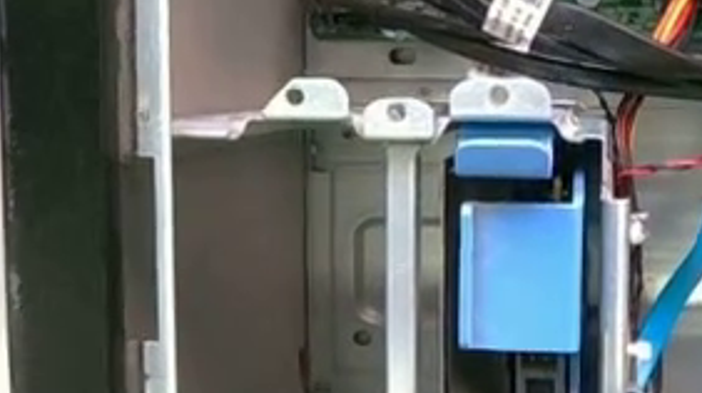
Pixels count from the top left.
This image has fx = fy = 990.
> Could the gripper sweep through the whole left half of the photo and hit the blue latch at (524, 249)?
no
> For someone looking through this camera's viewfinder, is the blue latch on their left or right?
right
